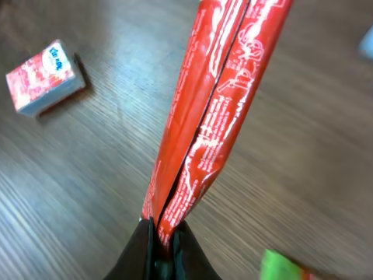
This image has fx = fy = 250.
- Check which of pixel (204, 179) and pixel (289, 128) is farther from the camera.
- Pixel (289, 128).
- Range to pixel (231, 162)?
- 229 mm.
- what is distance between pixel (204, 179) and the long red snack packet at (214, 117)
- 20 mm.
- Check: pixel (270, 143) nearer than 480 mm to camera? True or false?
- True.
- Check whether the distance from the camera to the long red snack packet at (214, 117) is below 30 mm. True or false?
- False.
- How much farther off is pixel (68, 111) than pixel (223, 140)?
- 190 mm.
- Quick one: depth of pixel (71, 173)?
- 252 mm.
